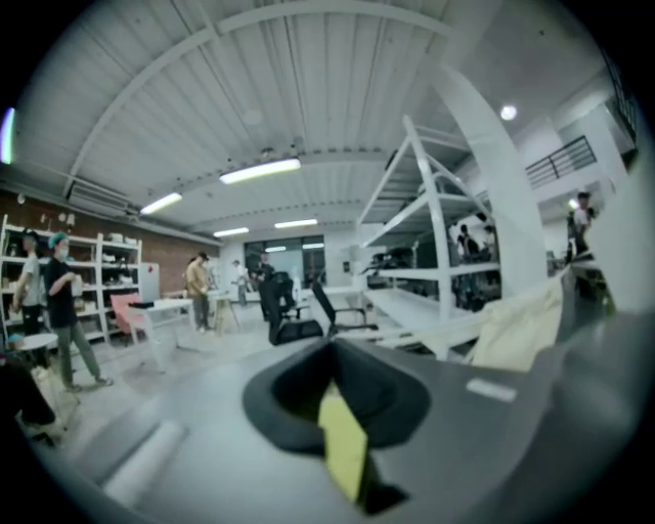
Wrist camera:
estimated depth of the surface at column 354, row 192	354 cm
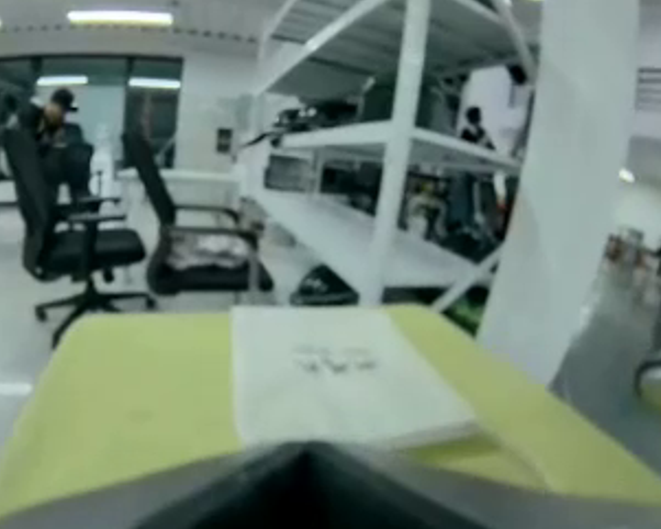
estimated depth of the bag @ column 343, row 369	39 cm
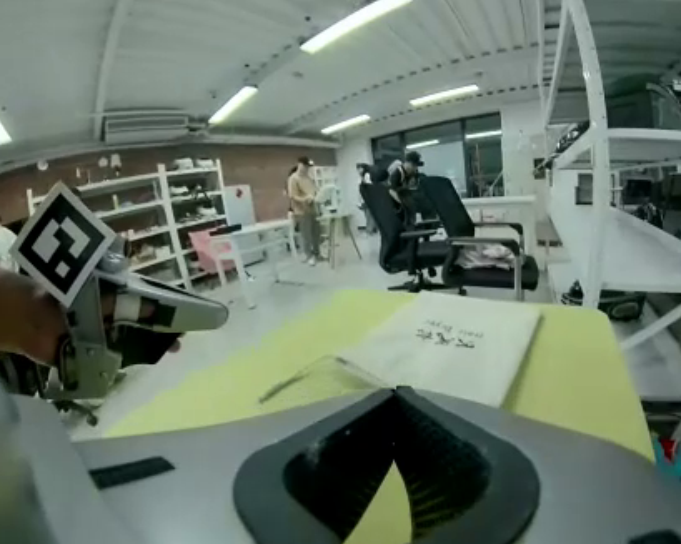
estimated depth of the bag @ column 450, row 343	35 cm
